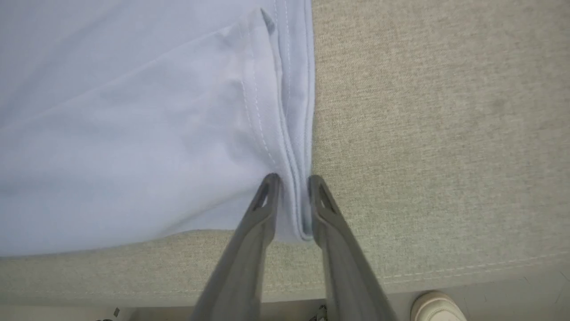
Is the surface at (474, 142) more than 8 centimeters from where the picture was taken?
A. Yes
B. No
A.
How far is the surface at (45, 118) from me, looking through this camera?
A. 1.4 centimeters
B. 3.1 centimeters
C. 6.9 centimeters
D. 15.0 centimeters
D.
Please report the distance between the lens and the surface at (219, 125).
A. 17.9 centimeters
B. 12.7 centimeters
B.
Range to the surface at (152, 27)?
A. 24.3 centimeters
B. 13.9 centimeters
B.
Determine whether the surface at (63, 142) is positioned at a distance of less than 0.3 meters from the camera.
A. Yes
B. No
A.
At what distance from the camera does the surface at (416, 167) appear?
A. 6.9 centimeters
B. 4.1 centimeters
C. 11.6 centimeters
C.
